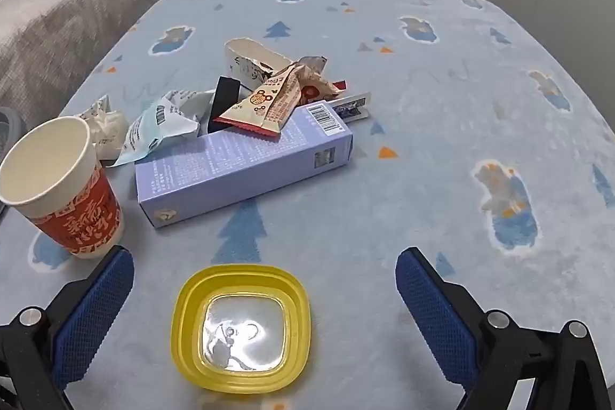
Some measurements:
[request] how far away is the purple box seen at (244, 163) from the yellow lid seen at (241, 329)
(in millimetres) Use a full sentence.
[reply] The straight-line distance between the yellow lid seen at (241, 329) and the purple box seen at (244, 163) is 101 mm.
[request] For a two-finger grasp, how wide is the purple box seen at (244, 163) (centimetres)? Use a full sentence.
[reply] The purple box seen at (244, 163) is approximately 4.9 cm in width.
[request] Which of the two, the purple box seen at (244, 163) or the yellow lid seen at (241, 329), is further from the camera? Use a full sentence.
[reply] Out of the purple box seen at (244, 163) and the yellow lid seen at (241, 329), the one further from the camera is the purple box.
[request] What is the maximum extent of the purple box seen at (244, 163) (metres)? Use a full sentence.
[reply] The estimated length of the purple box seen at (244, 163) is 0.148 m.
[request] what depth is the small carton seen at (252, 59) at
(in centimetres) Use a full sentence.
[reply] The estimated depth of the small carton seen at (252, 59) from the camera is 29.0 cm.
